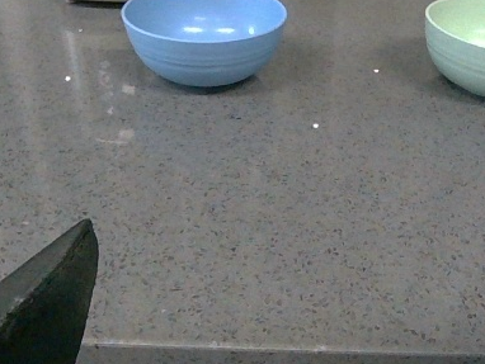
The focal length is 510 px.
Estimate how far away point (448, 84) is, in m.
0.44
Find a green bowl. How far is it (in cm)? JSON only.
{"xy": [475, 48], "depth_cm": 37.7}
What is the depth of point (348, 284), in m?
0.25
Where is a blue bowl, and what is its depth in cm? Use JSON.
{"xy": [212, 46], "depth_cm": 36.2}
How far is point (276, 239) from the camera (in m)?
0.28
